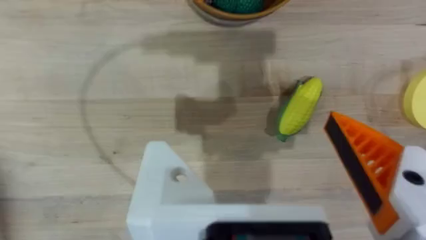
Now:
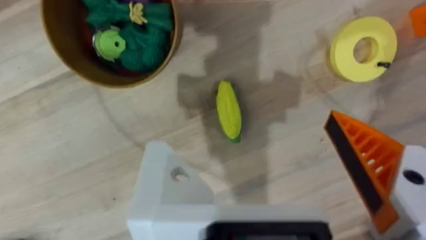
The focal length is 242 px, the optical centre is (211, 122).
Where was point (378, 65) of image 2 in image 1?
out of view
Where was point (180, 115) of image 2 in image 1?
[234, 88]
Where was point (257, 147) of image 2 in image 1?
[299, 155]
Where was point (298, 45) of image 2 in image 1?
[379, 67]
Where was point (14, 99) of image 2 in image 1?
out of view
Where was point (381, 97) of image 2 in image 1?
out of view
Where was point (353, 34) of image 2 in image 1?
out of view
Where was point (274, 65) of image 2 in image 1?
[349, 78]
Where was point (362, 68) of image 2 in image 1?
out of view
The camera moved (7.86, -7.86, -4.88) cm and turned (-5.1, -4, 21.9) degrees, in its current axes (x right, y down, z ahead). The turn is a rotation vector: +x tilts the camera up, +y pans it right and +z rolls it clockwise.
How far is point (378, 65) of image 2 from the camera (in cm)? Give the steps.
Match in image 1: out of view, so can't triangulate
Depth ~ 35.5 cm
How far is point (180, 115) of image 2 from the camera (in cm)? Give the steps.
Match in image 1: (234, 88)
Lens distortion: small
Without the rotation = (234, 88) rotated by (5.1, 4, -21.9) degrees = (232, 56)
Parallax in y = 56 - 115 = -59 px
Pixels from centre = 56 - 122 = -66 px
Depth = (focal length * move down - pixels from centre * move ahead) / parallax = (242 * (-7.86) - (-66) * (-4.88)) / (-59) = (-1902.12 - 322.08) / (-59) = -2224.2 / (-59) = 37.7 cm
